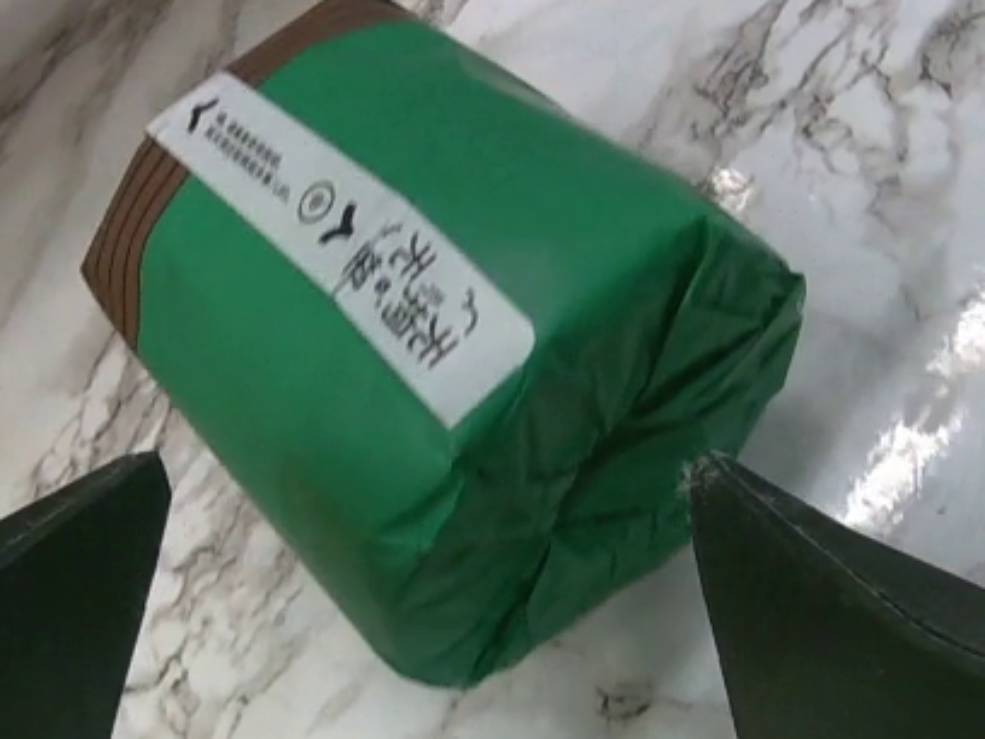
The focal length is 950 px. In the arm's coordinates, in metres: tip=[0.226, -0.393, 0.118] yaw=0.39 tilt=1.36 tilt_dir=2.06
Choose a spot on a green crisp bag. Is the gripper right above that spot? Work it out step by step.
Green crisp bag: pixel (455, 332)
Spot straight below the gripper: (424, 481)
Error right in the image: about 0.010 m
Error up in the image: about 0.020 m
Image right, in the arm's axes = (cos(yaw), sin(yaw)) = (cos(0.39), sin(0.39)) = (0.925, 0.380)
Image up, in the arm's axes = (-sin(yaw), cos(yaw)) = (-0.380, 0.925)
Move = error right * image right + error up * image up = 0.010 * (0.925, 0.380) + 0.020 * (-0.380, 0.925) = (0.002, 0.022) m
Target = tip + move = (0.226, -0.393) + (0.002, 0.022) = (0.228, -0.371) m
Length of the move = sqrt(0.002^2 + 0.022^2) = 0.022 m
Lined up (within 0.02 m)? 0.022 >= 0.02, so no
